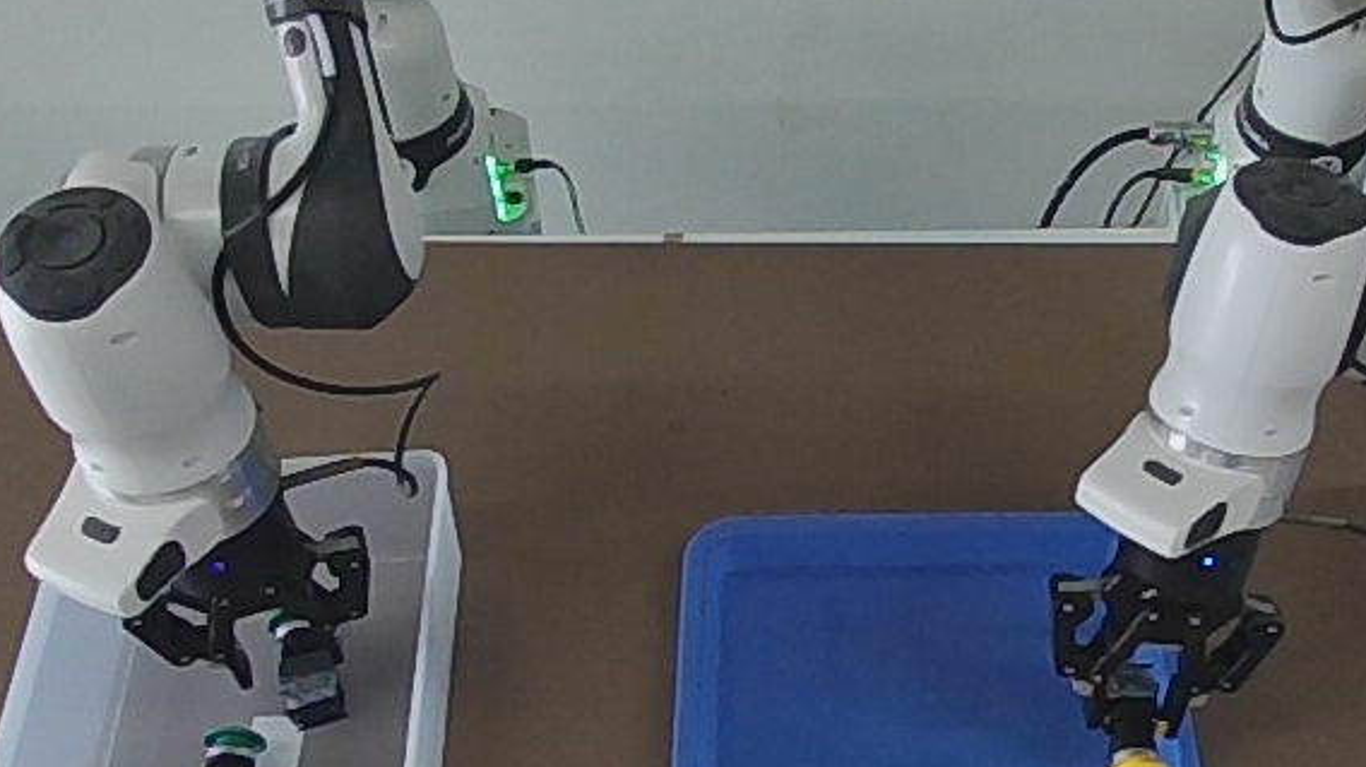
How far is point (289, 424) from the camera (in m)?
1.11
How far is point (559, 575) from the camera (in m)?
1.04
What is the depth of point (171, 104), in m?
1.85
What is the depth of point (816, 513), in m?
1.08
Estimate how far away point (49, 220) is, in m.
0.66
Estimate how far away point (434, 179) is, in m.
1.30
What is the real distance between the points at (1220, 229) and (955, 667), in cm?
39.1
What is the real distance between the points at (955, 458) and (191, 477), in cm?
55.6
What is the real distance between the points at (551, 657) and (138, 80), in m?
1.24
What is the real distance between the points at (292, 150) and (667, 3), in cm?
111.9
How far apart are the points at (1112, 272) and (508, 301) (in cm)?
50.0
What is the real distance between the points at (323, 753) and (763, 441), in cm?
38.3
